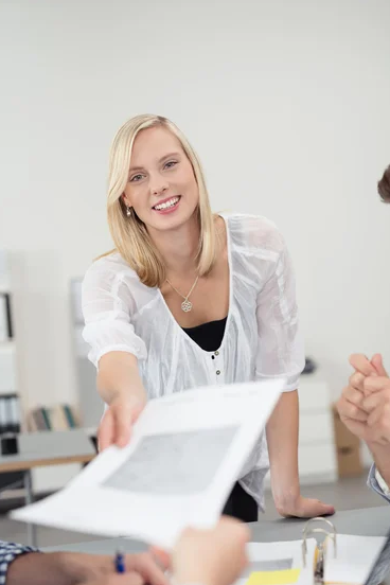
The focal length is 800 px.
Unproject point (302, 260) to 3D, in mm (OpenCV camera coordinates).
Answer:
(700, -210, 5189)

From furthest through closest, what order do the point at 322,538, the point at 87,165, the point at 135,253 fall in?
the point at 87,165
the point at 135,253
the point at 322,538

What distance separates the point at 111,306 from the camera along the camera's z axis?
5.42ft

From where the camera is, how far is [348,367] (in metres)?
5.25

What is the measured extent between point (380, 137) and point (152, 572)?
461cm

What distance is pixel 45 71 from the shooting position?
16.1ft

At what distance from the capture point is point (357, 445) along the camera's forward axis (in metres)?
4.93

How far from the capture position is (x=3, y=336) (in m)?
4.48

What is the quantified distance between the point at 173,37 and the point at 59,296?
1787 mm

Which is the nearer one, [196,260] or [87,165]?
[196,260]

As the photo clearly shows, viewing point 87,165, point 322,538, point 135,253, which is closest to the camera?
point 322,538

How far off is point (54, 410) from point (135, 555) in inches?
150

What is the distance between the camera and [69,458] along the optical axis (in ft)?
10.1

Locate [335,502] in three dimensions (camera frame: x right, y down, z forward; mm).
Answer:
(743, 1113, 4215)

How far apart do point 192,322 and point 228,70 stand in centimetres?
357

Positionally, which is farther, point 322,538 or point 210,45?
point 210,45

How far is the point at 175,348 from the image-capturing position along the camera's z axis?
1.81m

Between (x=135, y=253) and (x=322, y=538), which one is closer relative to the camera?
(x=322, y=538)

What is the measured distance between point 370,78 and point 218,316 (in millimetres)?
3849

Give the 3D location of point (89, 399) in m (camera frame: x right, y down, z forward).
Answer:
(-0.63, 0.63, 4.74)

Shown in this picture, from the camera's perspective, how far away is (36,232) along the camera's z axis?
4.91m

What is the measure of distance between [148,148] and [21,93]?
3.44 meters

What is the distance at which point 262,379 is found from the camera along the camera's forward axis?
1.92 metres
